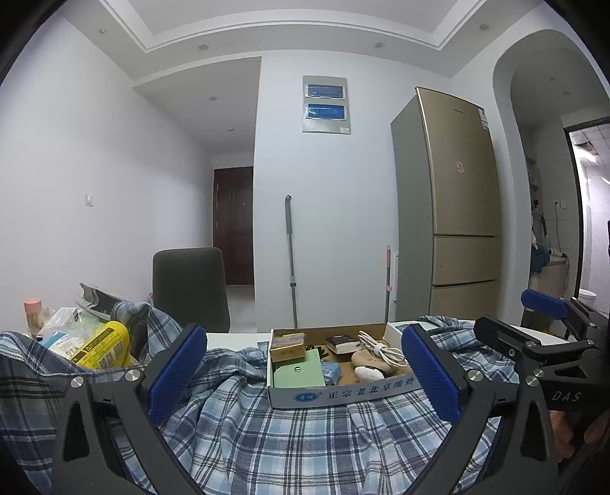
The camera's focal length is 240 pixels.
Of the two, pixel x=335, y=146 and pixel x=237, y=177, the farther is pixel x=237, y=177.
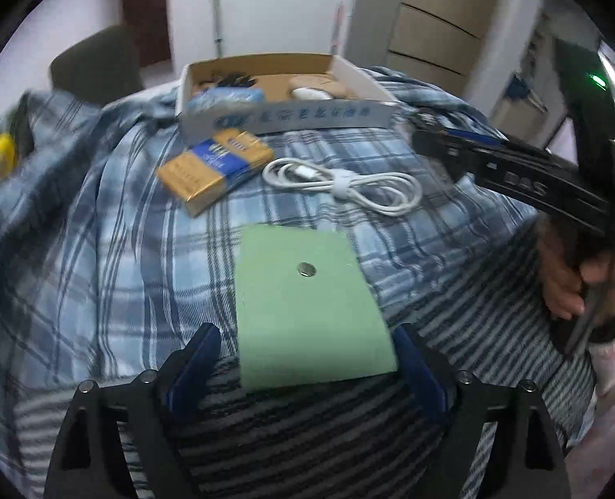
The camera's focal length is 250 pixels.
Of the two, pixel x=471, y=246 and pixel x=445, y=305, the farther is pixel x=471, y=246.
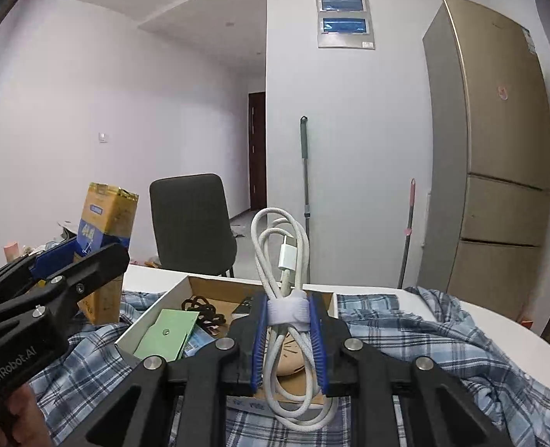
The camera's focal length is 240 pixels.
Of the two, pixel x=436, y=231 and pixel x=450, y=205, the farther is pixel x=436, y=231.
